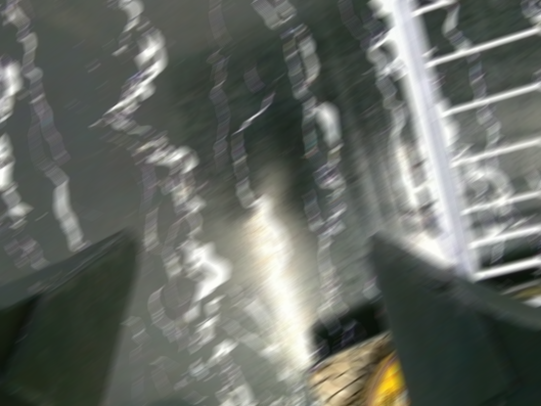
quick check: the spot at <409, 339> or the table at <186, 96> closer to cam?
I'd say the spot at <409, 339>.
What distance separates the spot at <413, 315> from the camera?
0.112 metres, roughly.
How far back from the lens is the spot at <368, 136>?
About 0.256 metres.
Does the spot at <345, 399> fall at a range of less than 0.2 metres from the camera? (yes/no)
No.
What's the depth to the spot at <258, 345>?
About 0.288 metres from the camera.
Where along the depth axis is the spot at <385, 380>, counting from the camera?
Close to 0.257 metres.
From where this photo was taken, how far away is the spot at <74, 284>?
Estimated at 0.095 metres.
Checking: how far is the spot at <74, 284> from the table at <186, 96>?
Somewhere around 0.192 metres.
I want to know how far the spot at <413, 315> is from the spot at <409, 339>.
It's about 0.008 metres.
